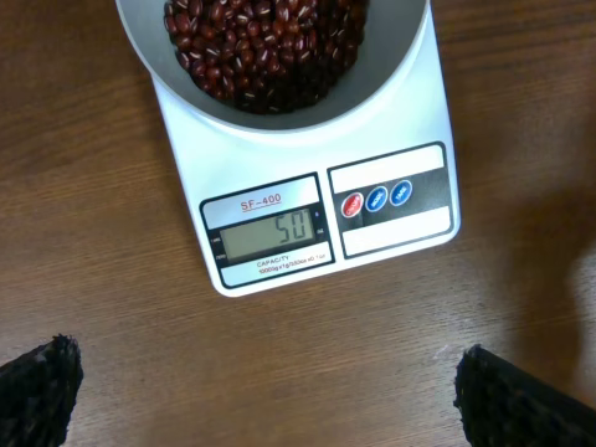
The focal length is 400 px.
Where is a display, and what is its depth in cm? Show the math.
Position in the image: (284, 230)
Edge pixels: (223, 246), (310, 224)
Span in the image = sqrt((310 - 223)**2 + (246 - 224)**2) = 90 px
Actual span ~ 5.1 cm
Distance from the camera = focal length * actual span / span in the image = 400 * 5.1 / 90 = 22.7 cm
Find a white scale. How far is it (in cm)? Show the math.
Position in the image: (323, 206)
Edge pixels: (186, 194), (449, 121)
Span in the image = sqrt((449 - 186)**2 + (194 - 121)**2) = 273 px
Actual span ~ 15.1 cm
Distance from the camera = focal length * actual span / span in the image = 400 * 15.1 / 273 = 22.1 cm
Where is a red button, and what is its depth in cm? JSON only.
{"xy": [354, 203], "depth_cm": 23.1}
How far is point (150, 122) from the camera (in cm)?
23.7
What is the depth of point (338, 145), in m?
0.221
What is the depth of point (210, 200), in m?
0.224
